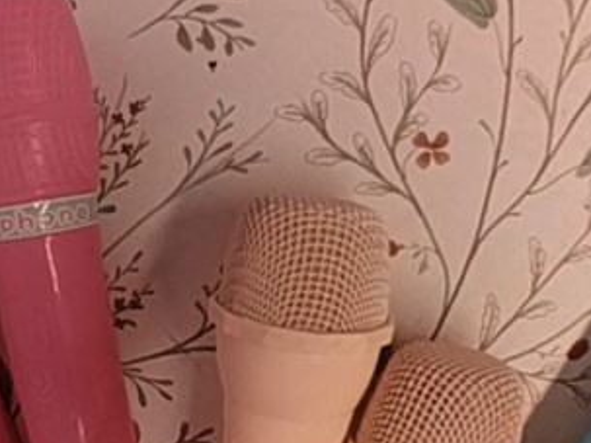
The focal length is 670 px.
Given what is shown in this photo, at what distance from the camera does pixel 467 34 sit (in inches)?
7.68

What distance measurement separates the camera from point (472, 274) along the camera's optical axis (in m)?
0.20

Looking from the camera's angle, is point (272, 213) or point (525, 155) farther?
point (525, 155)

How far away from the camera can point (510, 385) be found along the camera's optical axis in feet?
0.54

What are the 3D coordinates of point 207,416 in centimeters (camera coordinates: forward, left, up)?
(20.9, 2.8, -6.4)

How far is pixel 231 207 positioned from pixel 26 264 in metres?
0.07

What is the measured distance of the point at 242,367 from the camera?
16.2cm

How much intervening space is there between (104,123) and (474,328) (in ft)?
0.44

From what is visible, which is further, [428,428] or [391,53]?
[391,53]

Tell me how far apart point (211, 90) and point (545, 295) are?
122 mm

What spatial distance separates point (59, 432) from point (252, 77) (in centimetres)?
12.1

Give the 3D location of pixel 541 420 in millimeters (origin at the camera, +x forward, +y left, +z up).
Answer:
(200, -80, -64)

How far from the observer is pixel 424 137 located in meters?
0.20

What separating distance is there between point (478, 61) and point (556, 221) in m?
0.06

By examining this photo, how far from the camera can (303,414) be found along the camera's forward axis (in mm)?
164

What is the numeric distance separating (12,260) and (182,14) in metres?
0.09

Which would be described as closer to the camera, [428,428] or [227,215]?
[428,428]

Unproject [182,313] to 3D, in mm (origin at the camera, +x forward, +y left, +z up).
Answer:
(207, 36, -29)

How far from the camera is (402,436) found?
6.35 inches

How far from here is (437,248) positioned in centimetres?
20.0

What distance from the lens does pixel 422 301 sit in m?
0.20
